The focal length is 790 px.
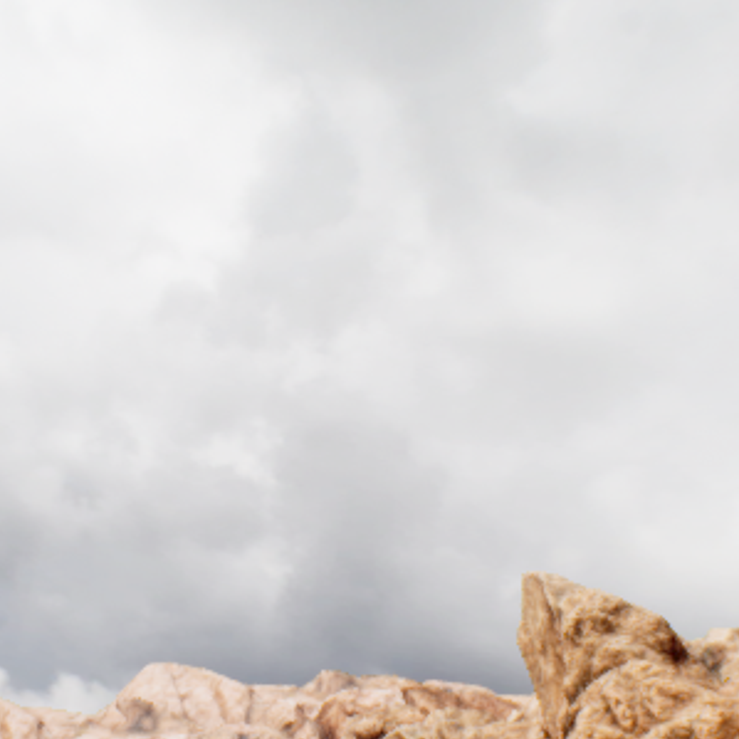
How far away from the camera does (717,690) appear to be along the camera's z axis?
71.0m

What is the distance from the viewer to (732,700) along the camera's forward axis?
64.5 metres

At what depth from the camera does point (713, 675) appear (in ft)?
241

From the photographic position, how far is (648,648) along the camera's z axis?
7152cm

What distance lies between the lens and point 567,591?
77.7 metres

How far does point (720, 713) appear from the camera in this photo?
5989 cm
